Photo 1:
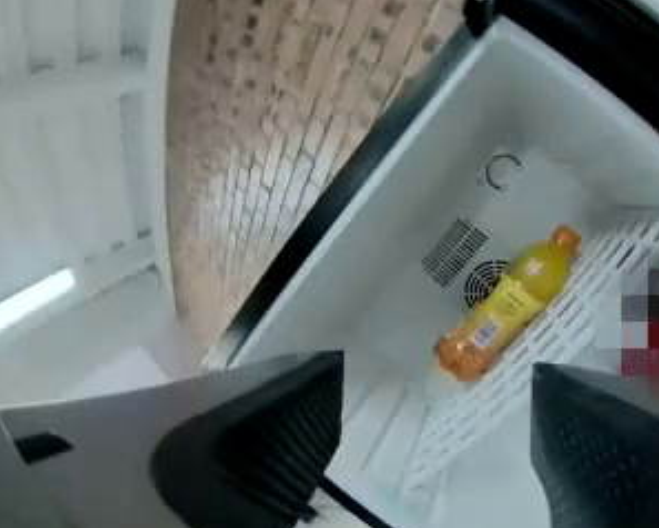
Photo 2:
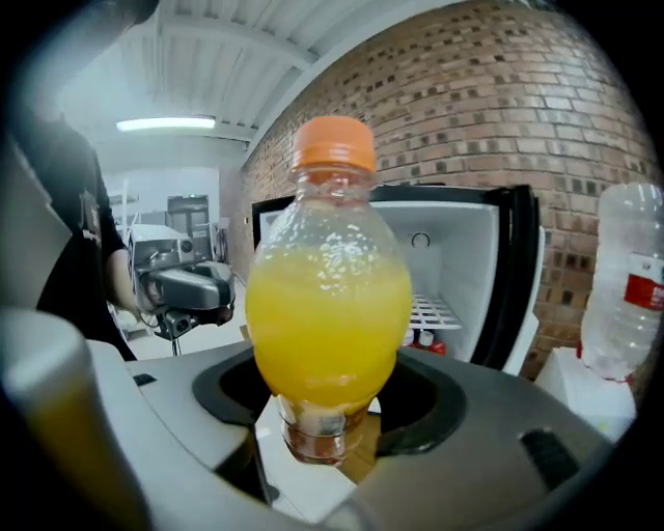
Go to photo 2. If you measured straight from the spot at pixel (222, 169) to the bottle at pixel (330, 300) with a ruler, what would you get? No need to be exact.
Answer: 334 cm.
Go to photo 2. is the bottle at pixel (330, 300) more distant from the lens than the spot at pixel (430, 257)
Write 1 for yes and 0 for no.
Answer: 0
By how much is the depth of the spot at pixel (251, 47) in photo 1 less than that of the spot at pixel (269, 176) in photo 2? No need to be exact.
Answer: 68 cm.
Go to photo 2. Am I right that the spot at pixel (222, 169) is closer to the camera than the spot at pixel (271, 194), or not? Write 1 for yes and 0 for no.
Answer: 0
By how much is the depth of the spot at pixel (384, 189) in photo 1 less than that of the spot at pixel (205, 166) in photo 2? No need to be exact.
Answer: 178 cm.
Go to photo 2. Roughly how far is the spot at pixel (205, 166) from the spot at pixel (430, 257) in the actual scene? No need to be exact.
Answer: 335 cm.
